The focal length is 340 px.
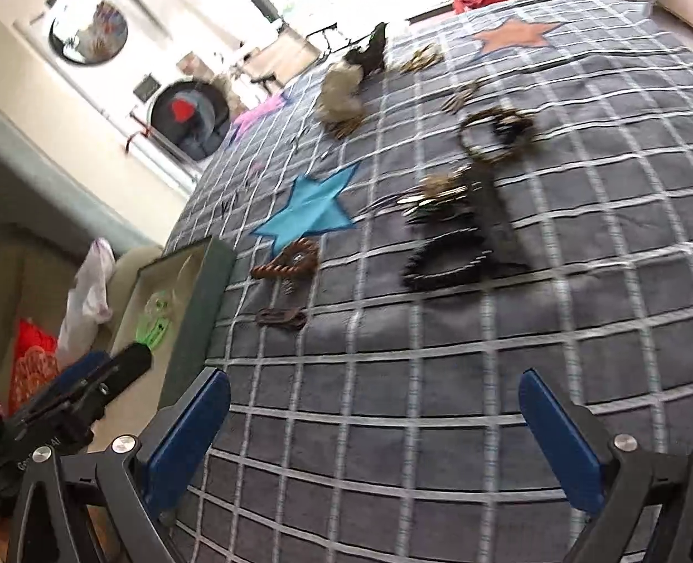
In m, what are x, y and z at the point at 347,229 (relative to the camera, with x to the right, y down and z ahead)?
(0.000, -0.042, 0.274)

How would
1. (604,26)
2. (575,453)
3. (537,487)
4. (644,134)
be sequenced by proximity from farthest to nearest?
(604,26), (644,134), (537,487), (575,453)

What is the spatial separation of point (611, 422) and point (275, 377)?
21.4 cm

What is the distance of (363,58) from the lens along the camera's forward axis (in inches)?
15.20

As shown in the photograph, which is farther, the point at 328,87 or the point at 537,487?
the point at 328,87

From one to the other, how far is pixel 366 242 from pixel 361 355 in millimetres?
88

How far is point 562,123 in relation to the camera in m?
0.21

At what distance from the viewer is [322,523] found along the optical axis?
0.16m

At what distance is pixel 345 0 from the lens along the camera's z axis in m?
1.56

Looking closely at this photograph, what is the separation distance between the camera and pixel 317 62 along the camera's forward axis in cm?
154.1

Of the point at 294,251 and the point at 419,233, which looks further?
the point at 294,251

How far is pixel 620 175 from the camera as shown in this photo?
16.2 centimetres

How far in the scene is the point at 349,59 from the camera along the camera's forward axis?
385 mm

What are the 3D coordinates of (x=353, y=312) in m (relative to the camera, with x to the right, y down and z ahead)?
(0.005, 0.021, 0.229)

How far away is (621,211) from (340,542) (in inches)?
9.97

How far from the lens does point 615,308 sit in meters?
0.14

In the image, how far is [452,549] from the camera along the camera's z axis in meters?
0.12

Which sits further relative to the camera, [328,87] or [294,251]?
[328,87]

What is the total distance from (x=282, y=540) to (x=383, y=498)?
0.08m

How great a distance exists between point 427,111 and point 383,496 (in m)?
0.32

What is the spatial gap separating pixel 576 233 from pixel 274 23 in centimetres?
203.7

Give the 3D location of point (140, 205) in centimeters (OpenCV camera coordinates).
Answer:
(-78.6, -27.8, 111.2)

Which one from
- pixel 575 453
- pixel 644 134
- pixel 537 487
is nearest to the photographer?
pixel 575 453
